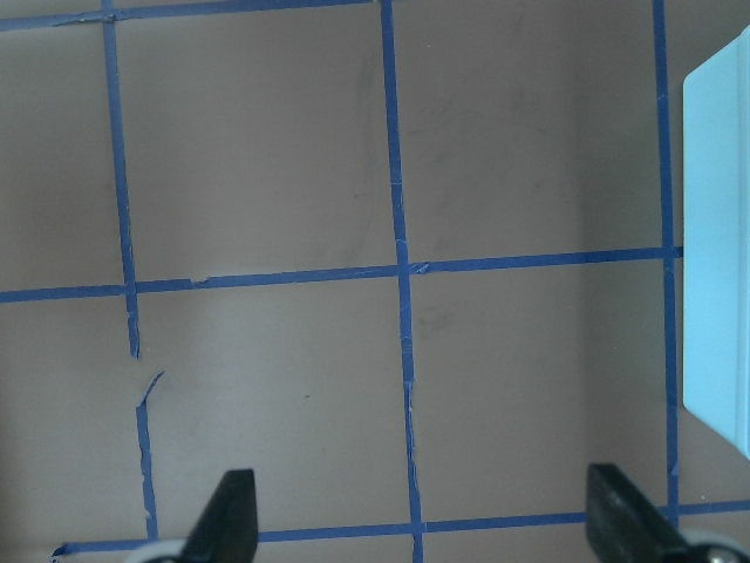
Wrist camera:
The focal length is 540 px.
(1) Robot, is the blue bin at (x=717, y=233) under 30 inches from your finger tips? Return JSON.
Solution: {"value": true}
